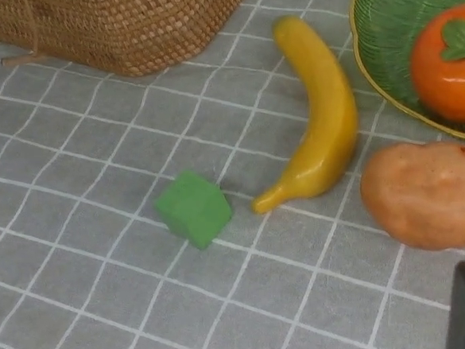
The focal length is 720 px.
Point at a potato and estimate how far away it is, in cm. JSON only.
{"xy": [438, 194], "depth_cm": 42.6}
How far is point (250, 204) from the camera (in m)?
0.518
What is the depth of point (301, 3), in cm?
64.6
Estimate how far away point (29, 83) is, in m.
0.661
